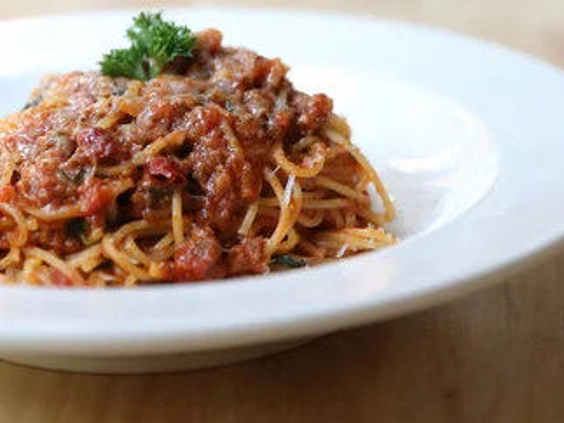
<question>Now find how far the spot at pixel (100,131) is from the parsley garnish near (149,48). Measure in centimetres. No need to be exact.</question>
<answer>Approx. 4 centimeters.</answer>
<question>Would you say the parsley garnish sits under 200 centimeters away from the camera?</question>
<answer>Yes.</answer>
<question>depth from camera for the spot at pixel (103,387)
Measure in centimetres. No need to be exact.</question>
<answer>Approx. 73 centimeters.</answer>
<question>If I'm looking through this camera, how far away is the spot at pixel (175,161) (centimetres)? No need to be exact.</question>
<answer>Approx. 76 centimeters.</answer>
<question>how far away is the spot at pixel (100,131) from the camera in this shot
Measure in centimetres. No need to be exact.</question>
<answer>Approx. 77 centimeters.</answer>
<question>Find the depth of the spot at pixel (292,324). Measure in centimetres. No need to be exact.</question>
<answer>Approx. 69 centimeters.</answer>
